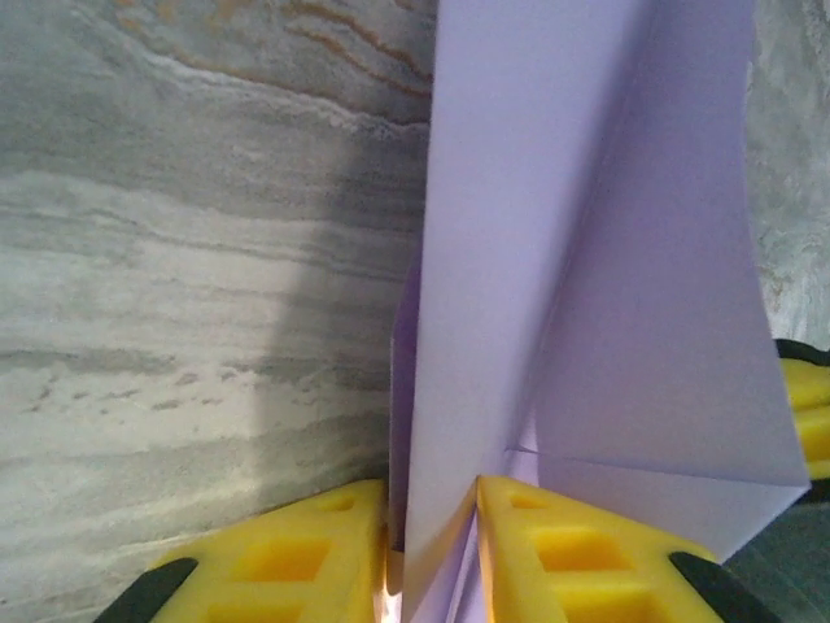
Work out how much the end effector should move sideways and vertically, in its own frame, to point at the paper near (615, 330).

Right by 0.031 m, up by 0.032 m

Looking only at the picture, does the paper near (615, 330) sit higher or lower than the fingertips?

Higher

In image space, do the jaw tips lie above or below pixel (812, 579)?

Above

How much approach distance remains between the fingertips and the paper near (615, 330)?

0.008 m

